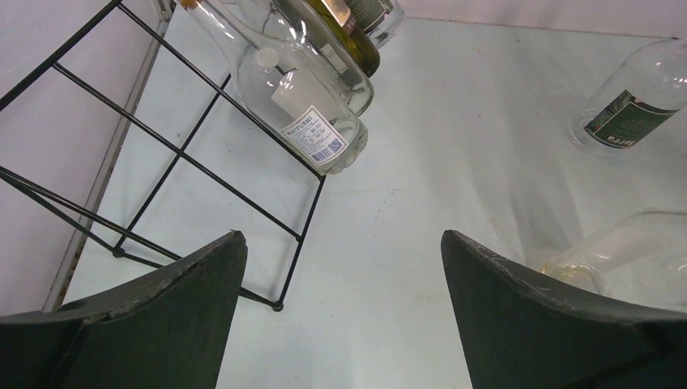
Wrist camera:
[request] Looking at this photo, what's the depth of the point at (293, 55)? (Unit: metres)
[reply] approximately 0.385 m
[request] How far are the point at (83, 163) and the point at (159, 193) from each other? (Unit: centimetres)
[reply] approximately 12.2 cm
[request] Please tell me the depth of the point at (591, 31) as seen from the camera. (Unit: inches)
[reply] approximately 28.9 in
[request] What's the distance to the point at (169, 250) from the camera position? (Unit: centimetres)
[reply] approximately 40.0 cm
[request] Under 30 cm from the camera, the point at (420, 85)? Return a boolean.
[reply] false
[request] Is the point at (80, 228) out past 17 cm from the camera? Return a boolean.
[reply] true
